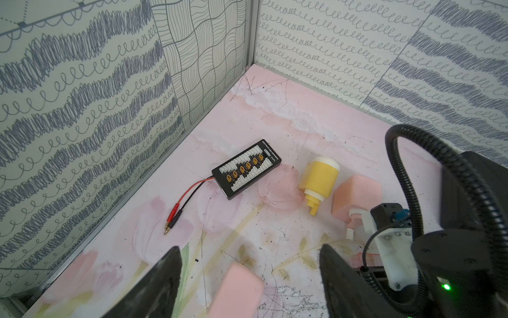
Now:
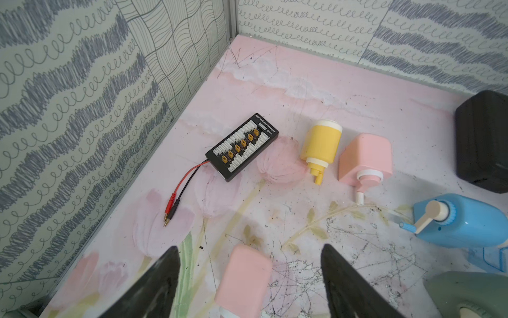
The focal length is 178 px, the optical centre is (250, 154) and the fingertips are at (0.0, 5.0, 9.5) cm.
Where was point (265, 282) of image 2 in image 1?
[255, 302]
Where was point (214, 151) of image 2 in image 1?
[220, 169]
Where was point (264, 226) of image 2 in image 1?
[258, 248]
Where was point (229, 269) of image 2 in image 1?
[224, 284]
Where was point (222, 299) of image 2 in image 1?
[214, 313]
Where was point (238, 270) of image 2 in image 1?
[232, 287]
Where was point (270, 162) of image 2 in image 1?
[271, 187]
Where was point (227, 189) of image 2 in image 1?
[228, 206]
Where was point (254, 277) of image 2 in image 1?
[247, 296]
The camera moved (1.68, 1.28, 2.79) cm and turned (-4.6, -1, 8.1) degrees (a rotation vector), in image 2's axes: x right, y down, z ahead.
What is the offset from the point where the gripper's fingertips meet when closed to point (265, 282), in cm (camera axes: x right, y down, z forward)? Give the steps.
In image 1: (255, 302)
Lens distortion: small
With the camera's turn undone = (255, 302) rotated by (4.6, 1, -8.1) degrees = (276, 277)
Parallax in x = 276 - 265 = 11 px
Pixels from centre = 276 - 250 = 26 px
Depth = (focal length * move right - pixels from centre * move ahead) / parallax = (178 * 1.68 - 26 * 2.79) / 11 = (299.04 - 72.54) / 11 = 226.5 / 11 = 20.6 cm
Right of the camera ≈ 1.7 cm
Down from the camera ≈ 13.9 cm
From the fingertips = (right, down, depth) - fingertips = (1.7, 13.9, 20.6) - (0.0, 5.0, 9.5) = (1.7, 8.9, 11.1) cm
Between the fingers? no
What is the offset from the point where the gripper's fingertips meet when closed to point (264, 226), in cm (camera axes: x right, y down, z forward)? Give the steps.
In image 1: (258, 248)
Lens distortion: small
With the camera's turn undone = (258, 248) rotated by (4.6, 1, -8.1) degrees = (272, 228)
Parallax in x = 272 - 264 = 8 px, too small to triangulate
Depth by eye ≈ 30.4 cm
Right of the camera ≈ 2.4 cm
Down from the camera ≈ 11.6 cm
From the fingertips = (right, down, depth) - fingertips = (2.4, 11.6, 30.4) - (0.0, 5.0, 9.5) = (2.4, 6.6, 20.9) cm
Between the fingers? no
